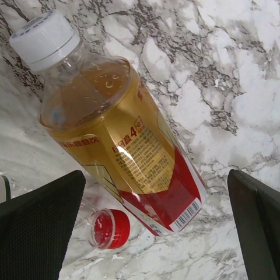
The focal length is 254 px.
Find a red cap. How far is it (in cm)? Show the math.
Pixel: (110, 228)
Edge pixels: (109, 248), (112, 209)
Size in pixels = √((112 - 109)² + (248 - 209)²) = 39 px
Physical size ≈ 3.3 cm
Distance = focal length × physical size / size in pixels = 254 × 3.3 / 39 = 21.5 cm
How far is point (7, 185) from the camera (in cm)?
13.9
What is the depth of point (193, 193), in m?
0.21
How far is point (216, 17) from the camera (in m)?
0.23
